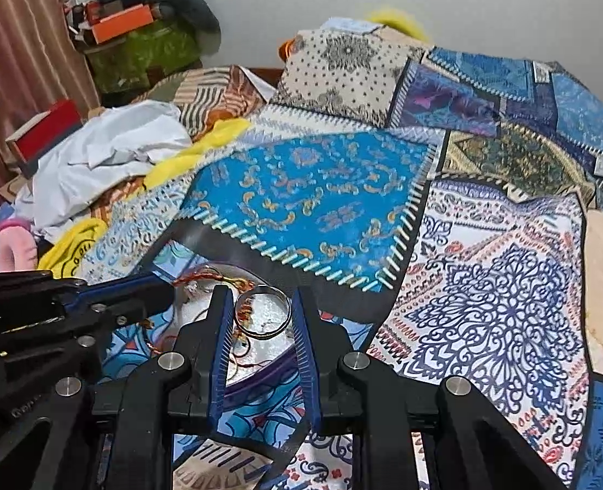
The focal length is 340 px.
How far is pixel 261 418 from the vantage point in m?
0.18

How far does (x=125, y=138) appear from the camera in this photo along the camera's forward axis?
74.8cm

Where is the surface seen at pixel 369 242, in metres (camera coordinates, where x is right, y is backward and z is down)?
(0.058, -0.284, -0.002)

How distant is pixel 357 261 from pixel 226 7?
1.63 m

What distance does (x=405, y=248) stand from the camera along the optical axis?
27.7 cm

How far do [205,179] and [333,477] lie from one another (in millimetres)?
295

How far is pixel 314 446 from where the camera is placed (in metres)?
0.15

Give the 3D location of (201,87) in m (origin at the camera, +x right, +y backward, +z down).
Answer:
(-0.315, -0.971, -0.508)

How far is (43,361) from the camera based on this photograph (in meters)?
0.09

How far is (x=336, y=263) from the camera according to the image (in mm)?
278

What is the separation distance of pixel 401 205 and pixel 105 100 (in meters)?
1.81

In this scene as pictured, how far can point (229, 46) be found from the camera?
150.6cm

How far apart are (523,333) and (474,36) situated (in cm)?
139.0

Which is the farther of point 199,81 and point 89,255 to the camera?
point 199,81

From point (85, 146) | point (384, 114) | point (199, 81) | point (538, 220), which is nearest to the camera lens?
point (538, 220)

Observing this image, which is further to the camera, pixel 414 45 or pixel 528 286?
pixel 414 45

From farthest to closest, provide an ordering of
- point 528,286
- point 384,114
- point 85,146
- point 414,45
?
point 85,146, point 414,45, point 384,114, point 528,286

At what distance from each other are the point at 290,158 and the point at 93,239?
42.9 centimetres

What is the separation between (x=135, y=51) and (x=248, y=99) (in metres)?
0.75

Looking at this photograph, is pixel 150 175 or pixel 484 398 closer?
pixel 484 398

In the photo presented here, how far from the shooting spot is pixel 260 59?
59.94 inches

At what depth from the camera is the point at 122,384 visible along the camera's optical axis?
0.07m

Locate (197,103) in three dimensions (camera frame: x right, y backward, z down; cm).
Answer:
(-32.3, -96.1, -44.8)
